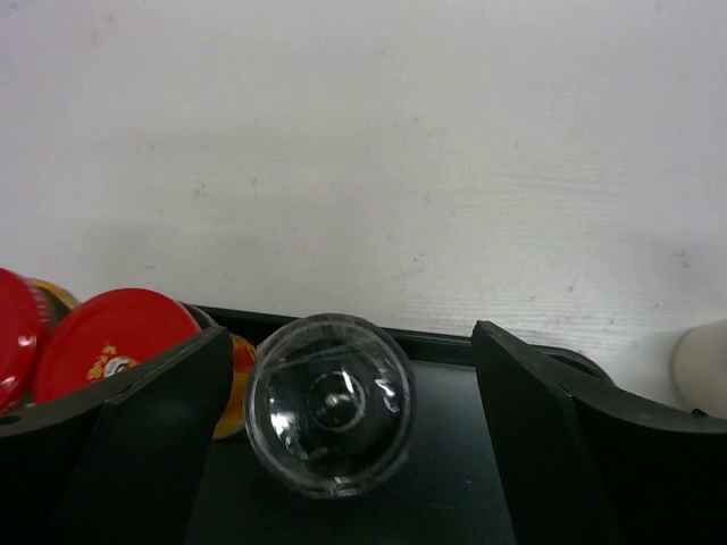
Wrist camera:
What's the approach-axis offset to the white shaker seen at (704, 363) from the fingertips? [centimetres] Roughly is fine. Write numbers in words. Four centimetres
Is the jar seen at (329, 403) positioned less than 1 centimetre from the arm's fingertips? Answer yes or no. No
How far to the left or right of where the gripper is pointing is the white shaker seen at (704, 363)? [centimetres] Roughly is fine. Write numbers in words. Nineteen centimetres to the right
